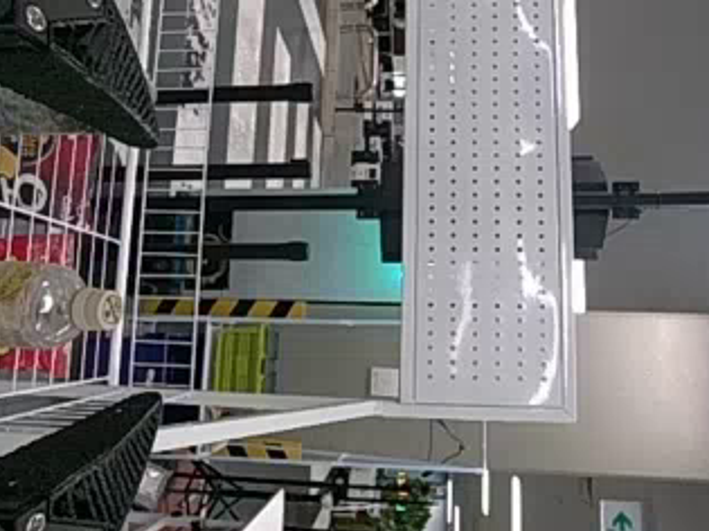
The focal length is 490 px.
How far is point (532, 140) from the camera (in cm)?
56.9
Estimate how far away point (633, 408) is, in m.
1.99
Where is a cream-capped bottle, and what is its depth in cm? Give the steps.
Pixel: (12, 302)
Endpoints: (34, 262), (34, 347)
Size in pixels = 347 − 262 = 85 px
True size ≈ 6.1 cm
Distance from the camera = focal length × true size ÷ size in pixels = 490 × 6.1 ÷ 85 = 35.2 cm
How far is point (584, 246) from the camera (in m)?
1.53
